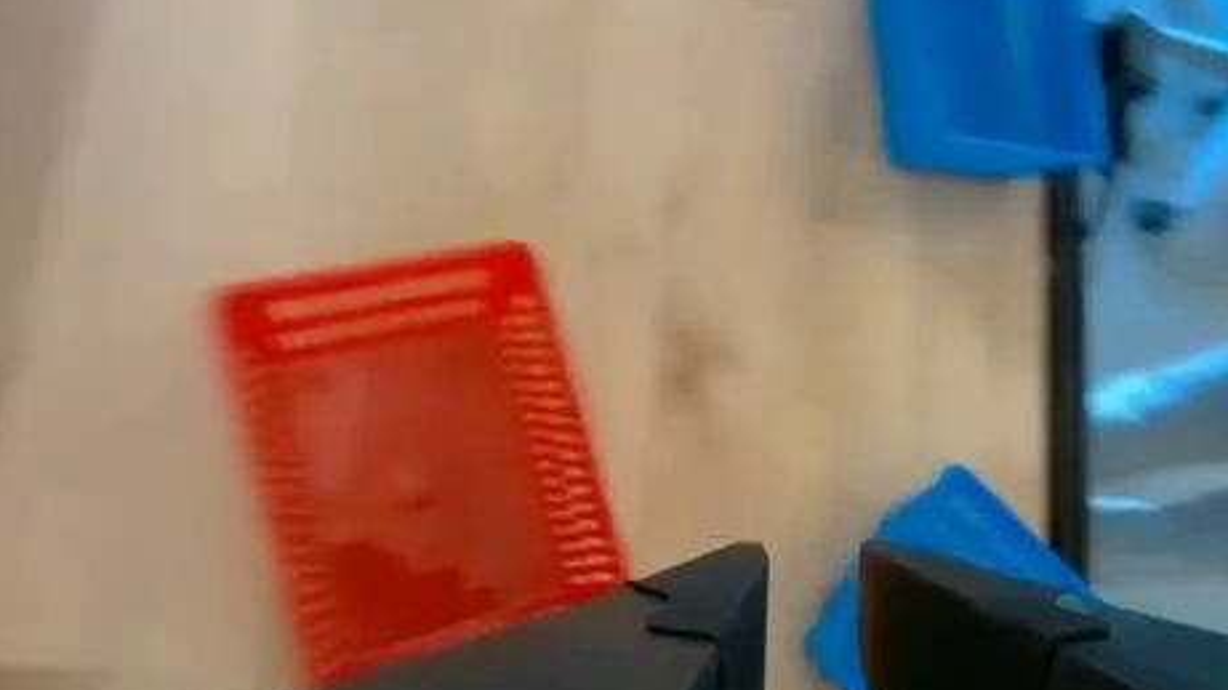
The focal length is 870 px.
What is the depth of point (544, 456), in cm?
37.3
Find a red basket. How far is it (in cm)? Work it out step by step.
Pixel: (432, 499)
Opposite edges: (260, 491), (574, 398)
Size in the image = √((574 − 260)² + (491 − 398)²) = 327 px
True size ≈ 12.8 cm
Distance = focal length × true size / size in the image = 870 × 12.8 / 327 = 34.1 cm
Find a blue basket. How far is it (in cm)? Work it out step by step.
Pixel: (981, 33)
Opposite edges: (877, 66), (1095, 46)
Size in the image = √((1095 − 877)² + (66 − 46)²) = 219 px
True size ≈ 12.3 cm
Distance = focal length × true size / size in the image = 870 × 12.3 / 219 = 48.9 cm
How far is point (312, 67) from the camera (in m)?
0.359
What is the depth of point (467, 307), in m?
0.366
